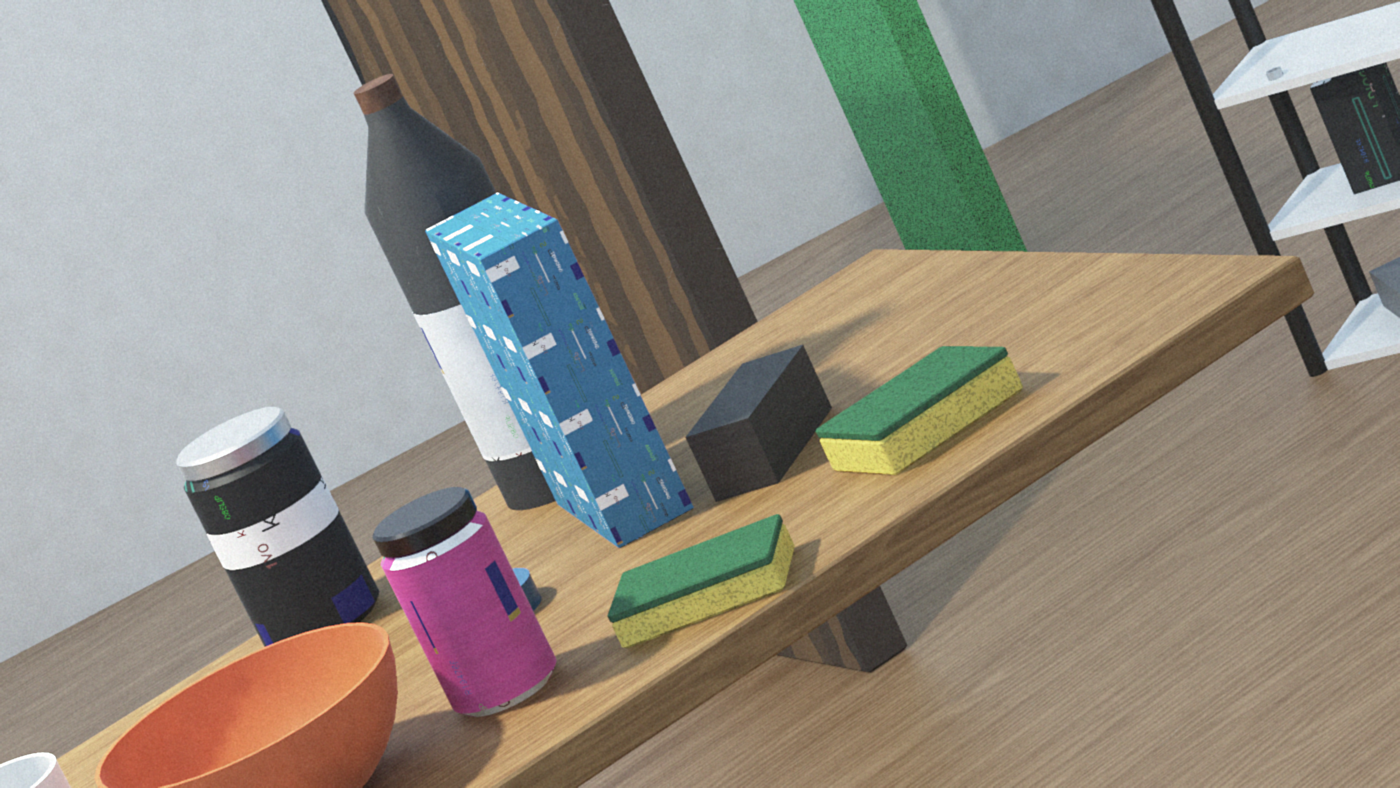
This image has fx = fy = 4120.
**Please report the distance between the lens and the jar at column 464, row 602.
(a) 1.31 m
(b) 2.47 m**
(b)

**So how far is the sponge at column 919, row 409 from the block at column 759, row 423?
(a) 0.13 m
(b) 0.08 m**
(a)

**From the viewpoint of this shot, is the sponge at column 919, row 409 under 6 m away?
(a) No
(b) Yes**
(b)

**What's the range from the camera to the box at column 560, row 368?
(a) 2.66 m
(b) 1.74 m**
(a)

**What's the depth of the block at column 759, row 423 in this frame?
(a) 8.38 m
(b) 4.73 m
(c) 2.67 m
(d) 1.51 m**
(c)

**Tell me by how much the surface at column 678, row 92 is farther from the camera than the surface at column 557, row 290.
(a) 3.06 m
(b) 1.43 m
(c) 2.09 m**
(a)

